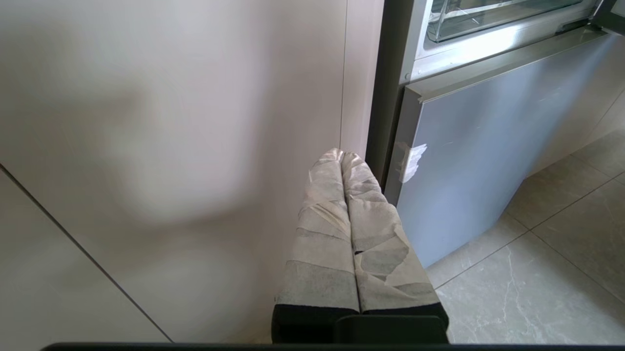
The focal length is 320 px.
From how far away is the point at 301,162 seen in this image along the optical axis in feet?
1.960

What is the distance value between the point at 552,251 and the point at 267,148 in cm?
121.3

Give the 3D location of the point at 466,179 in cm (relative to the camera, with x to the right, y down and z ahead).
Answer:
(39.2, 1.1, 80.1)

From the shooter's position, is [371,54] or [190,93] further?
[371,54]

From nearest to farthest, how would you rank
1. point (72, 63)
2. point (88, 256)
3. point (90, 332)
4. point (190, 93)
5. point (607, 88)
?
point (72, 63), point (190, 93), point (88, 256), point (90, 332), point (607, 88)

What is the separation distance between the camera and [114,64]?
356mm

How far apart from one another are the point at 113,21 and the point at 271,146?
0.893 ft

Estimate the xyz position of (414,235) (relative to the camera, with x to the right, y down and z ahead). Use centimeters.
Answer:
(28.6, 16.2, 86.6)

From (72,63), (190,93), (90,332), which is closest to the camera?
(72,63)

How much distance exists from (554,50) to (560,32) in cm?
10.6

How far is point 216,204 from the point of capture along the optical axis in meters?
0.559

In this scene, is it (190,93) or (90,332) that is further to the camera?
(90,332)

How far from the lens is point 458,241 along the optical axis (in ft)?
3.630

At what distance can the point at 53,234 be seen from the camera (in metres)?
0.448

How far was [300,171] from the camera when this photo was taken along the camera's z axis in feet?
1.995

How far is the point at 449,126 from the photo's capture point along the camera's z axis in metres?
0.613

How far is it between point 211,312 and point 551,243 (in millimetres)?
1224

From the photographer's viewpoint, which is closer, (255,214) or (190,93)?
(190,93)

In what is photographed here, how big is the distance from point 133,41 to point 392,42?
0.383 m

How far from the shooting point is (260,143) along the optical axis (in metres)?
0.524

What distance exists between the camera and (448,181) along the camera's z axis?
760 mm

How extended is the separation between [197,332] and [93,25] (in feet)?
2.373

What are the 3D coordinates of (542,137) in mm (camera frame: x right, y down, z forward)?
(652, -102, 894)
